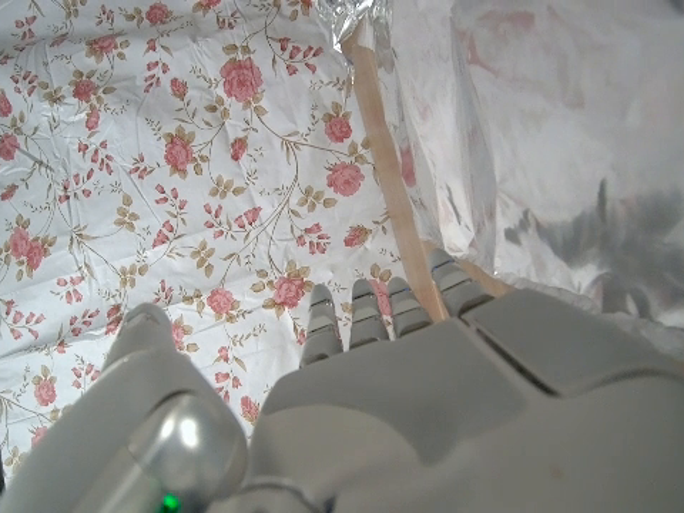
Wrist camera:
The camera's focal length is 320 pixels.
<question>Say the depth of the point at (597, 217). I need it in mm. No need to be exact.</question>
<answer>121</answer>
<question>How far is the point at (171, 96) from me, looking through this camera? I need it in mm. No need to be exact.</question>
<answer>606</answer>
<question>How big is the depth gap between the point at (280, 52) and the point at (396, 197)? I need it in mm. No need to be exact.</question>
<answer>141</answer>
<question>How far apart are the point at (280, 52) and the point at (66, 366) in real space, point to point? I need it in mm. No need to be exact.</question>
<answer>693</answer>
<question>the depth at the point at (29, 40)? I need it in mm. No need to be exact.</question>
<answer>646</answer>
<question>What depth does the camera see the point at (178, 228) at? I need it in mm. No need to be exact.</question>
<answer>592</answer>
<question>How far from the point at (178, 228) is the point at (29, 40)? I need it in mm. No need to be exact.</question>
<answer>533</answer>
